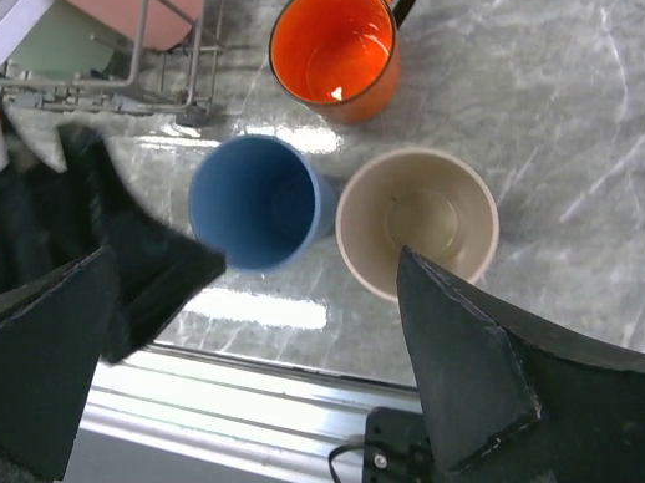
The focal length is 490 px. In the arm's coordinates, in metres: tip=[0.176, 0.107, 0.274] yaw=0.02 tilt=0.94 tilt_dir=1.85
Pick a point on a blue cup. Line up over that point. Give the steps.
Blue cup: pixel (254, 203)
Where the gripper would land: (348, 238)
Error right in the picture ≈ -0.089 m
Error up in the picture ≈ 0.023 m
Picture right, in the arm's axes = (cos(yaw), sin(yaw)) = (cos(0.02), sin(0.02)) = (1.000, 0.020)
Picture up, in the arm's axes = (-sin(yaw), cos(yaw)) = (-0.020, 1.000)
Move = error right · picture right + error up · picture up = -0.089 · (1.000, 0.020) + 0.023 · (-0.020, 1.000) = (-0.089, 0.021) m
New position = tip + move = (0.176, 0.107) + (-0.089, 0.021) = (0.087, 0.128) m
Distance to move = √((-0.089)² + 0.021²) = 0.091 m
Already lined up (within 0.02 m)? 0.091 ≥ 0.02, so no
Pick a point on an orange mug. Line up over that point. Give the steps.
Orange mug: pixel (335, 45)
Where the gripper would land: (348, 238)
Error right in the picture ≈ -0.031 m
Error up in the picture ≈ 0.155 m
Picture right, in the arm's axes = (cos(yaw), sin(yaw)) = (cos(0.02), sin(0.02)) = (1.000, 0.020)
Picture up, in the arm's axes = (-sin(yaw), cos(yaw)) = (-0.020, 1.000)
Move = error right · picture right + error up · picture up = -0.031 · (1.000, 0.020) + 0.155 · (-0.020, 1.000) = (-0.034, 0.154) m
New position = tip + move = (0.176, 0.107) + (-0.034, 0.154) = (0.142, 0.261) m
Distance to move = √((-0.034)² + 0.154²) = 0.158 m
Already lined up (within 0.02 m)? 0.158 ≥ 0.02, so no
